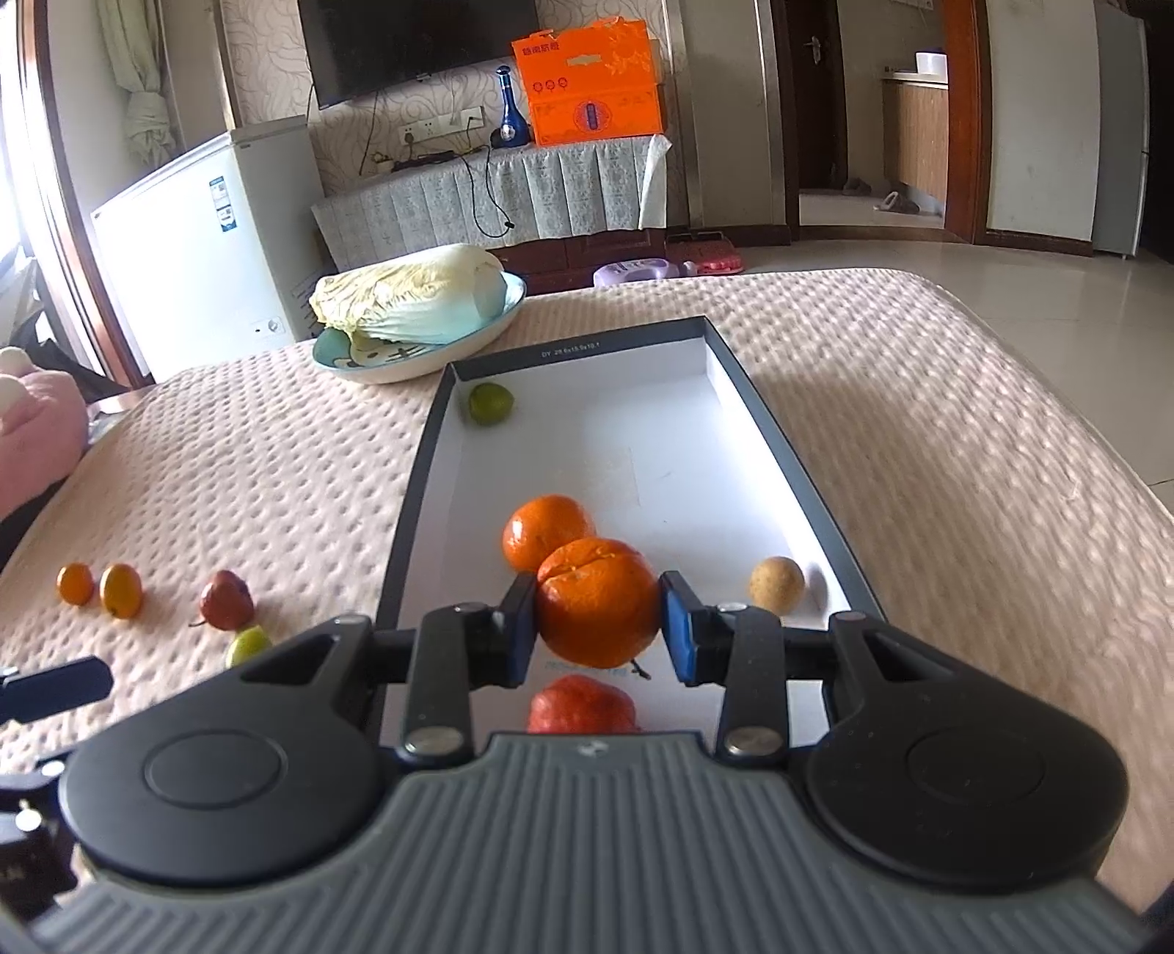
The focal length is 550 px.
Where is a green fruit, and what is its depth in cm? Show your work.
Pixel: (490, 404)
Endpoints: (465, 404), (513, 404)
Span in pixels = 513 - 465 = 48 px
Real span ~ 3.2 cm
Distance from the camera = focal length * real span / span in pixels = 550 * 3.2 / 48 = 36.7 cm
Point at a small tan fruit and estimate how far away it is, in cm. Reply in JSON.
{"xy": [776, 584], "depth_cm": 19.8}
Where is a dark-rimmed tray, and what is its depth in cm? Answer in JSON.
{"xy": [764, 412], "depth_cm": 25.5}
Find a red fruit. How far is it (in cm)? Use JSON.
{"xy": [580, 709], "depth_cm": 15.6}
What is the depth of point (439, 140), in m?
1.84
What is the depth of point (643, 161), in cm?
150.4
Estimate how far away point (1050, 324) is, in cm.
137.8
